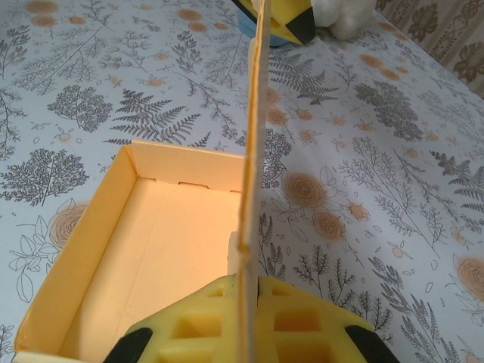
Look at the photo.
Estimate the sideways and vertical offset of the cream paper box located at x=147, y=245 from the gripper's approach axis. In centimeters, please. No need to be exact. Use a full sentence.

The in-plane displacement from the gripper axis to the cream paper box located at x=147, y=245 amounts to 7 cm left and 6 cm down.

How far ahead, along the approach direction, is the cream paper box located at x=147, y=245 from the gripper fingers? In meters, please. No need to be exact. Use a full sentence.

In the gripper's forward direction, the gap from the tips to the cream paper box located at x=147, y=245 measures 0.11 m.

